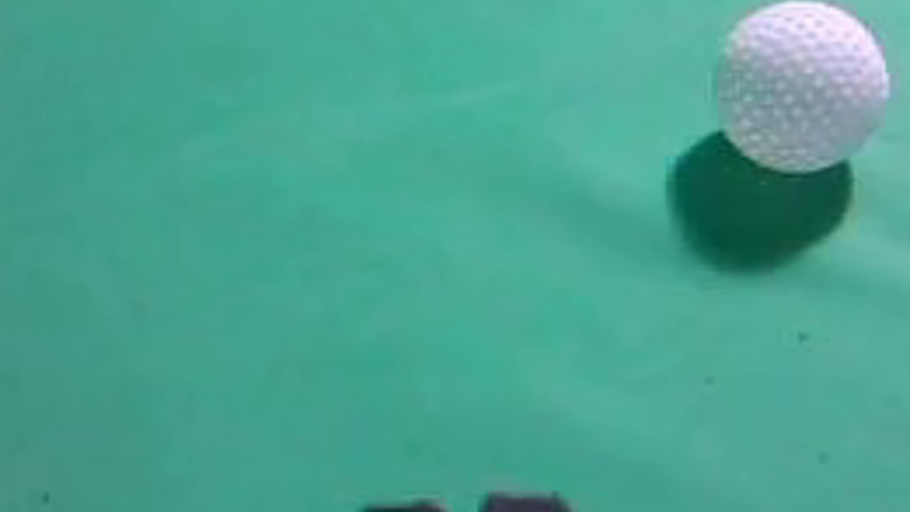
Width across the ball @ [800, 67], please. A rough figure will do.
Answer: 0.04 m
